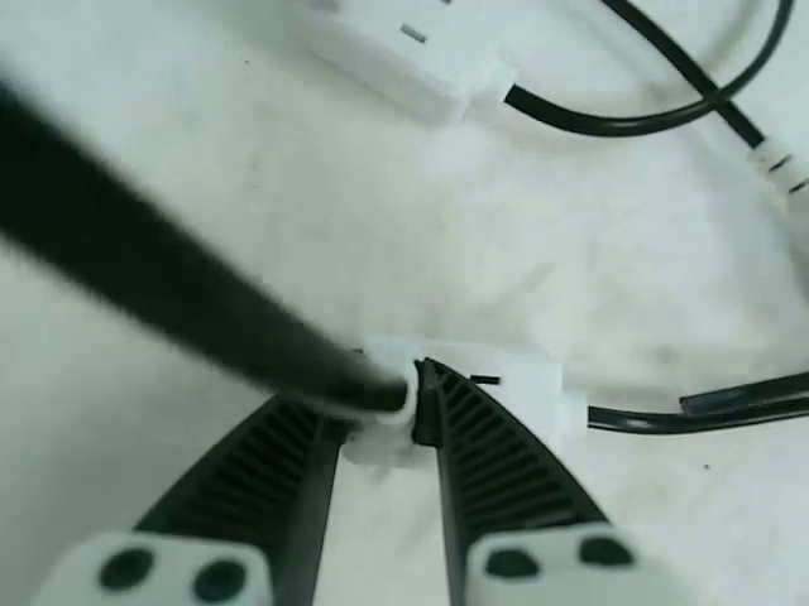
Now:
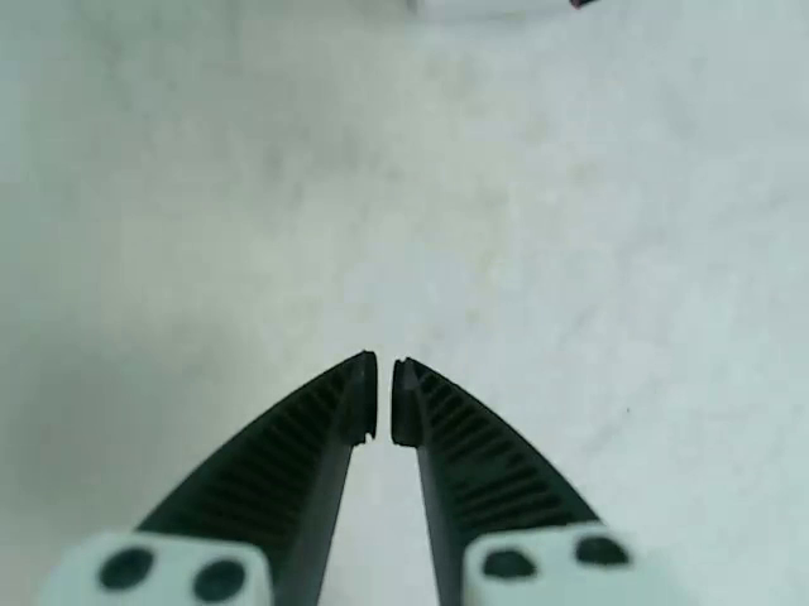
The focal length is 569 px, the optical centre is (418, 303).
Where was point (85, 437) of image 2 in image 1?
out of view
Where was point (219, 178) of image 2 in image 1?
[377, 506]
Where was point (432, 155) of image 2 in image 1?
[652, 537]
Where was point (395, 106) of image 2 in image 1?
[616, 466]
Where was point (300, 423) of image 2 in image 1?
on the gripper
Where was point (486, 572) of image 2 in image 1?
on the gripper
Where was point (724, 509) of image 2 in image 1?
out of view
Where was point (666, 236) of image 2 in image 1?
out of view
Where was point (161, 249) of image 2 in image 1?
hidden
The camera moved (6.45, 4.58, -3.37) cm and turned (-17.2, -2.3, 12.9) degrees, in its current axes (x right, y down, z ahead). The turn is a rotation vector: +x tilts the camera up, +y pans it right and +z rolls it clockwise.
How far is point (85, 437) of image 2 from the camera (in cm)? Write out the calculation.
Same point in image 1: out of view, so can't triangulate
Estimated depth ≈ 19.6 cm
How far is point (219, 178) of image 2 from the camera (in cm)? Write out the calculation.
Same point in image 1: (377, 506)
Lens distortion: small
Without the rotation = (377, 506) rotated by (17.2, 2.3, -12.9) degrees = (427, 330)
Disparity in x = 427 − 219 = 208 px
Pixels from centre = 427 − 418 = 9 px
Depth = (focal length × move right − pixels from centre × move ahead) ÷ disparity = (569 × 6.45 − 9 × (-3.37)) ÷ 208 = (3670.05 − (-30.33)) ÷ 208 = 3700.38 ÷ 208 = 17.8 cm
